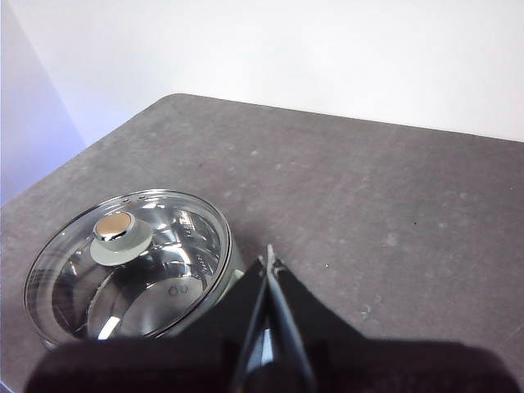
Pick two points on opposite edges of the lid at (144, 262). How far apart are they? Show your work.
Physical span ≈ 24.1 cm
Edges: (28, 272), (228, 256)
Span in the image = √((228 - 28)² + (272 - 256)²) = 201 px
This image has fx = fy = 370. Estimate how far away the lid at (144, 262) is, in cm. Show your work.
Distance = focal length · physical span / span in the image = 370 · 24.1 / 201 = 44.4 cm
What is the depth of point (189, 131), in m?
0.927
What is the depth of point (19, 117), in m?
1.365
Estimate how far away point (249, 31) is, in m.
0.875
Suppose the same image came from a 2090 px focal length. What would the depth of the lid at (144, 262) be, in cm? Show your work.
Distance = focal length · physical span / span in the image = 2090 · 24.1 / 201 = 250.6 cm
